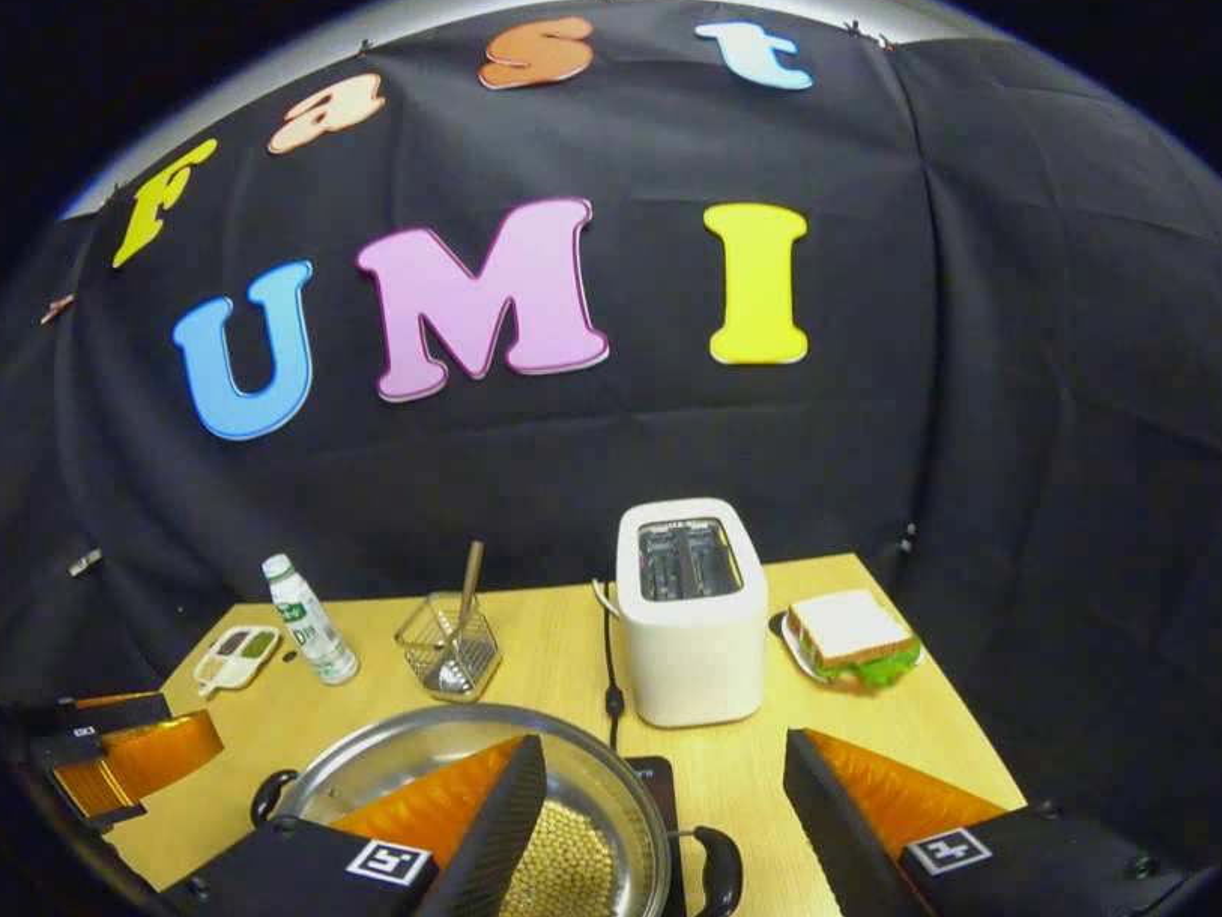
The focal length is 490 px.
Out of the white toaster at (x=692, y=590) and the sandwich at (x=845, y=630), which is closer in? The white toaster.
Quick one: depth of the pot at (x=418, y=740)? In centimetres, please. 31.0 cm.
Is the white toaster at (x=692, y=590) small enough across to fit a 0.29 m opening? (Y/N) Y.
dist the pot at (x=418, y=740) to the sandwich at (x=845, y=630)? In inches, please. 17.0 in.
